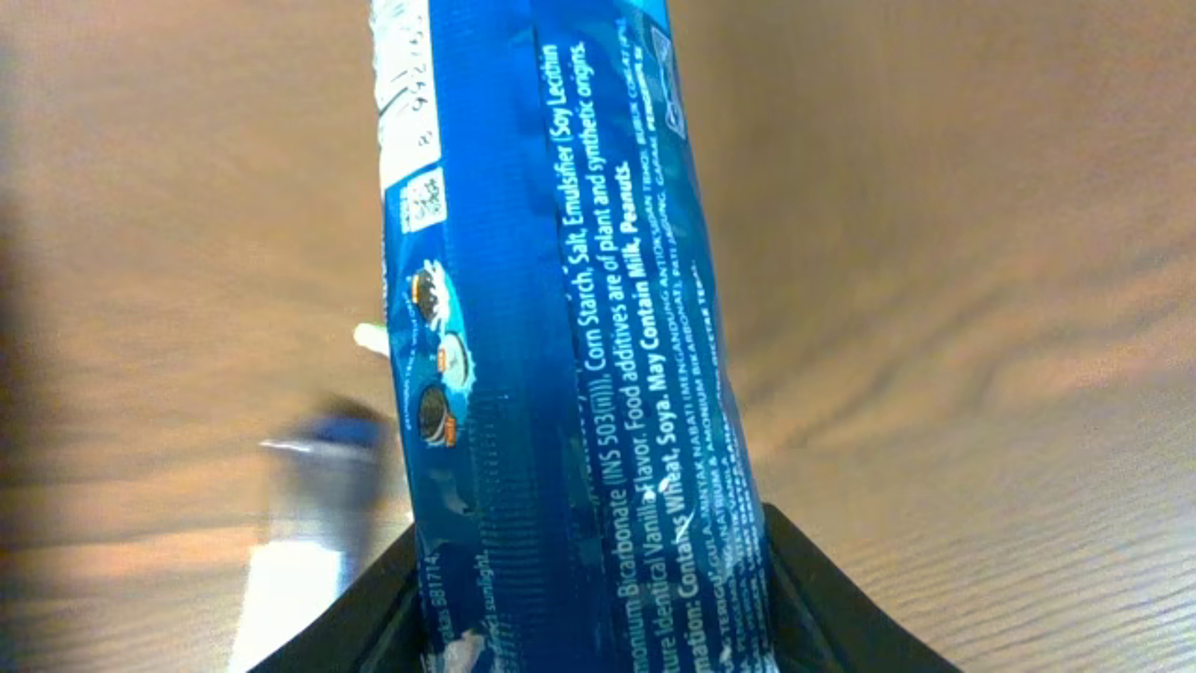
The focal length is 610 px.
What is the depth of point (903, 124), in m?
0.24
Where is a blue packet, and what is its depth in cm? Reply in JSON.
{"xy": [587, 501], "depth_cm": 6.2}
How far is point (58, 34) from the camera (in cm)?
26.6
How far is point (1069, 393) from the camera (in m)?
0.23
